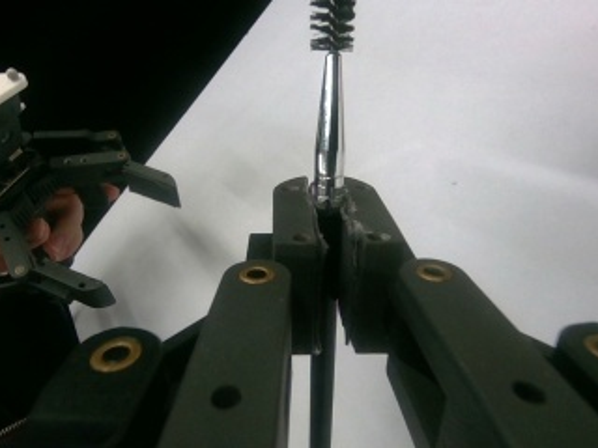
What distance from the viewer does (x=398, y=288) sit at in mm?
79

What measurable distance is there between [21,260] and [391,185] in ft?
0.69

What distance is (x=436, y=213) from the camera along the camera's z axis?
0.683 ft

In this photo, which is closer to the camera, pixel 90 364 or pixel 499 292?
pixel 90 364

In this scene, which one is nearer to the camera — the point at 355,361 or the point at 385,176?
the point at 355,361

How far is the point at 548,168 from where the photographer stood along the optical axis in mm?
183

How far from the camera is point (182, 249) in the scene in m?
0.34

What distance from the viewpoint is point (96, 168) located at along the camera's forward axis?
0.26 meters

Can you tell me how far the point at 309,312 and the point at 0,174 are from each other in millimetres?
244

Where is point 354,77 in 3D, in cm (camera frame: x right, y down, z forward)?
(4.3, -11.4, 31.6)

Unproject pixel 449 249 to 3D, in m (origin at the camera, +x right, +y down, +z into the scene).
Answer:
(0.071, 0.012, 0.193)

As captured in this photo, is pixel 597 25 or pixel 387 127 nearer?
pixel 597 25

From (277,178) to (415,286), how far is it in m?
0.24

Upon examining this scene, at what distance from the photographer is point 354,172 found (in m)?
0.26

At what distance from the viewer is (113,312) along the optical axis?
1.180 ft

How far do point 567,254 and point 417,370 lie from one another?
120 millimetres

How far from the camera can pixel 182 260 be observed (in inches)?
13.21

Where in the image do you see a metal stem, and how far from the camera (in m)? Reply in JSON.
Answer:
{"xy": [327, 120], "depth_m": 0.105}
